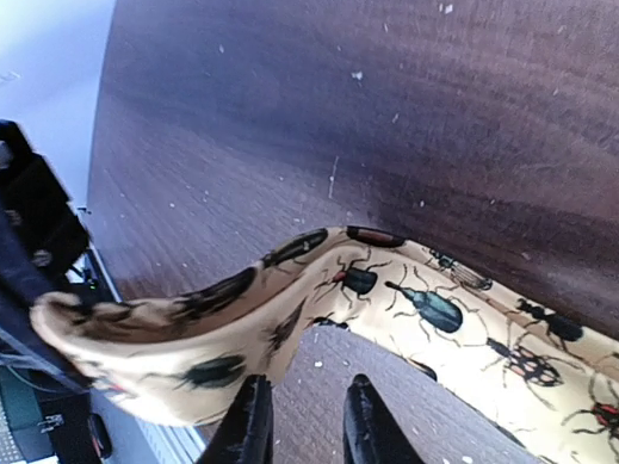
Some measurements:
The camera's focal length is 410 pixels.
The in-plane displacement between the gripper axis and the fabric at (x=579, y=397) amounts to 7.7 centimetres right and 0.4 centimetres down.
